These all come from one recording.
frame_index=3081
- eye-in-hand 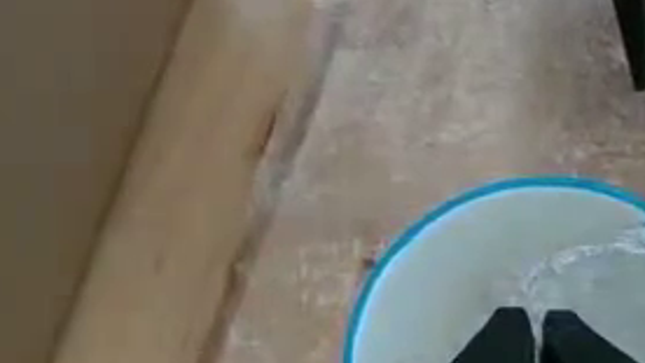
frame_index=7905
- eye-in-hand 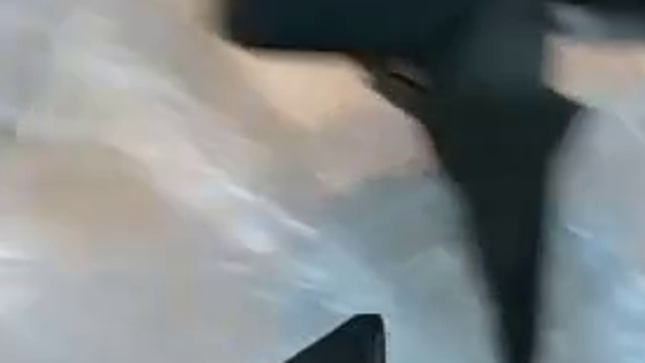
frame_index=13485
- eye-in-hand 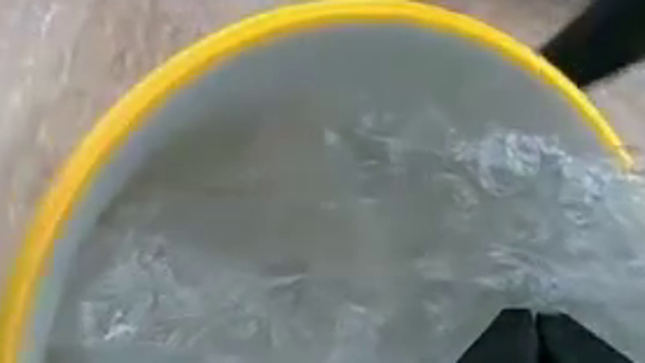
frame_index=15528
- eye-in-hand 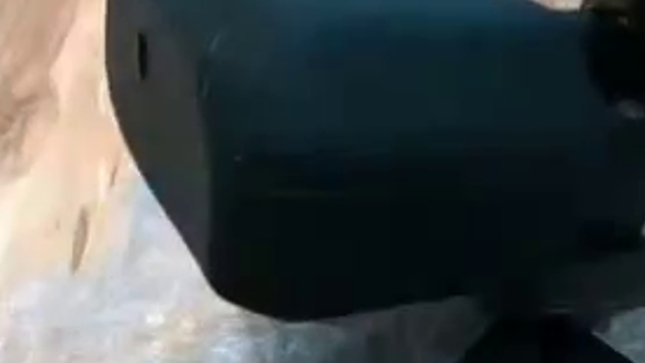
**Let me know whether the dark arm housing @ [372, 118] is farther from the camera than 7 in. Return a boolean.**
False

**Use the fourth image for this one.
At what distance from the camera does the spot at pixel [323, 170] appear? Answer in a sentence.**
The distance from the camera to the spot at pixel [323, 170] is 3.1 in.

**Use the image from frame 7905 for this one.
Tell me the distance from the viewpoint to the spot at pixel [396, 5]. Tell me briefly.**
The depth of the spot at pixel [396, 5] is 5.1 in.

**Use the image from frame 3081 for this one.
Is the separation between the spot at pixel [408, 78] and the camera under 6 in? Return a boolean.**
False

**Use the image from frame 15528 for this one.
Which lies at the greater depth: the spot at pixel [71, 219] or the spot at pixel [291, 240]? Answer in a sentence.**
From the camera's viewpoint, the farther of the spot at pixel [71, 219] and the spot at pixel [291, 240] is the spot at pixel [71, 219].

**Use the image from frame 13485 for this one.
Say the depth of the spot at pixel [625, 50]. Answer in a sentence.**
The spot at pixel [625, 50] is at a depth of 6.6 in.

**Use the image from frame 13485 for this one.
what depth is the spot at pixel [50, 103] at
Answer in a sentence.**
The spot at pixel [50, 103] has a depth from the camera of 10.3 in.

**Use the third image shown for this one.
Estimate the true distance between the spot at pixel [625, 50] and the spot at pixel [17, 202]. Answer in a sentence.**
In the real scene, the spot at pixel [625, 50] and the spot at pixel [17, 202] are separated by 6.8 in, point to point.

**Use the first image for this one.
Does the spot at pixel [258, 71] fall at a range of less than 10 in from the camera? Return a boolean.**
False

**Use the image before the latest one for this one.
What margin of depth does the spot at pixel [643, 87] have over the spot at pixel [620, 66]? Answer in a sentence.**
Behind the spot at pixel [620, 66], at a greater camera distance, sits the spot at pixel [643, 87], by 5.6 in.

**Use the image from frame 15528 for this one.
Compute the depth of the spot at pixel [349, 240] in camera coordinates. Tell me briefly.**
The depth of the spot at pixel [349, 240] is 3.3 in.

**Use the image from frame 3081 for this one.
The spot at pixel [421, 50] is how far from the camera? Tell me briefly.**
The depth of the spot at pixel [421, 50] is 14.1 in.

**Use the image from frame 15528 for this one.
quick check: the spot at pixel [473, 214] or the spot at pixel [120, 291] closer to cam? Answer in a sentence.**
Of the spot at pixel [473, 214] and the spot at pixel [120, 291], nearest the camera position is the spot at pixel [473, 214].

